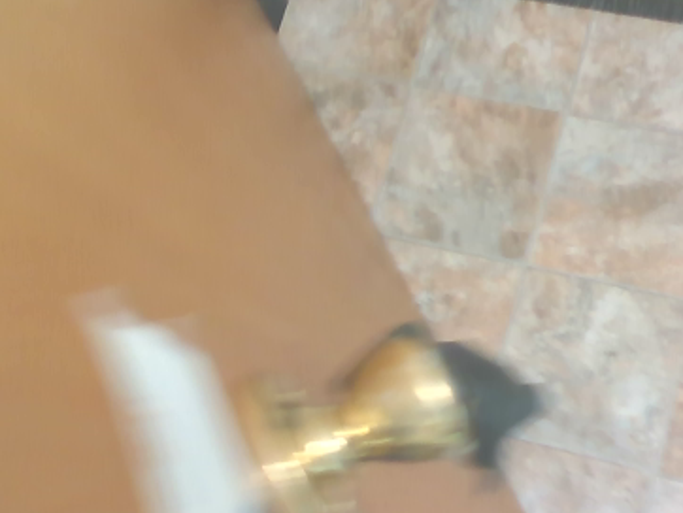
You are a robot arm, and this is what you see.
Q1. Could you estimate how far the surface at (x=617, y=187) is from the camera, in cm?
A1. 132.1 cm

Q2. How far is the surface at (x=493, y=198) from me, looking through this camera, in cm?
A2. 135.5 cm

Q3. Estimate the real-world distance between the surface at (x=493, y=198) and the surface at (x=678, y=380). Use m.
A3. 0.301 m

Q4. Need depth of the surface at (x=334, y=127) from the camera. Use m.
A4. 1.428 m

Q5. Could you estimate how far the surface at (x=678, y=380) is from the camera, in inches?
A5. 48.8 in

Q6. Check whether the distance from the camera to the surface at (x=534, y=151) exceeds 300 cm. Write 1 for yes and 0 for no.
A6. 0

